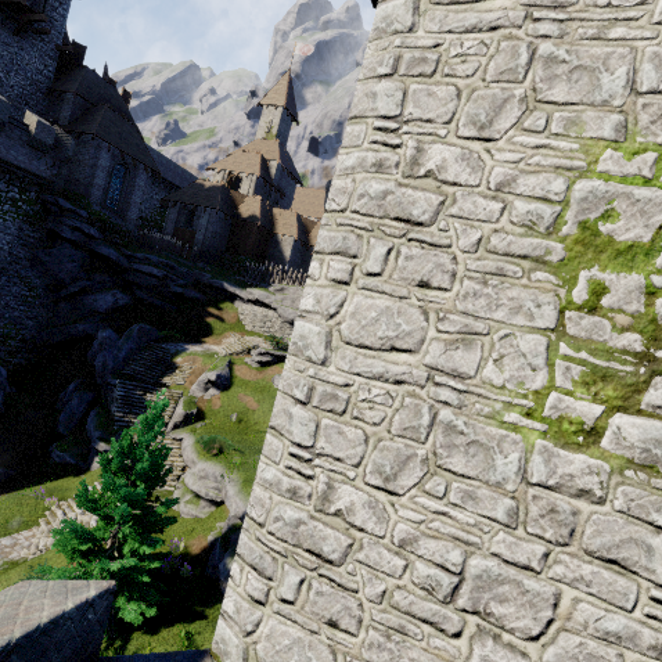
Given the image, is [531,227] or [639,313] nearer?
[639,313]

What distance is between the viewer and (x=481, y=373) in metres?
4.20

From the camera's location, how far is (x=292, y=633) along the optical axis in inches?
182

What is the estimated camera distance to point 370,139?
484cm

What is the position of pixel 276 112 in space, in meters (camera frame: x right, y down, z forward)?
(-6.88, -27.78, 58.26)

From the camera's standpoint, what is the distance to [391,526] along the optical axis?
14.3 ft

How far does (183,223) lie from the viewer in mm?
46786

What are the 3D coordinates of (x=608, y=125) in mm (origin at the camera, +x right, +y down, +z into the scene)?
(2523, -1857, 4023)

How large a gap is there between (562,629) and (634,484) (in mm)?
1443

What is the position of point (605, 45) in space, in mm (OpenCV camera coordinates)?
(2523, -2609, 4096)

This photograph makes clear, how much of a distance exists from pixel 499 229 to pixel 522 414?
1.78 meters

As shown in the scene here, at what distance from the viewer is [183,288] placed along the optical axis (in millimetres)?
38793

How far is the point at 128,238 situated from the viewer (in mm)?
39882

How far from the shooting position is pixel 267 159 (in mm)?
54345

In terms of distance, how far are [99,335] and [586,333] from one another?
34085 millimetres

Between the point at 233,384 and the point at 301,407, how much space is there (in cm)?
2684

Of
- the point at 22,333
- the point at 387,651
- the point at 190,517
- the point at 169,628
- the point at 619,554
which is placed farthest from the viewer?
the point at 22,333

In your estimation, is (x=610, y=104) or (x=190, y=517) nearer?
(x=610, y=104)

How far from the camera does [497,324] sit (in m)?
4.19

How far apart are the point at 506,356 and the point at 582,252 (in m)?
1.15

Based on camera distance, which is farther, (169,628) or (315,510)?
(169,628)

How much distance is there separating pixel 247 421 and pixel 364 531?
2434 centimetres

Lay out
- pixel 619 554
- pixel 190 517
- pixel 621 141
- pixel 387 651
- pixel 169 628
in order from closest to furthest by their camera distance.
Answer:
pixel 619 554
pixel 621 141
pixel 387 651
pixel 169 628
pixel 190 517
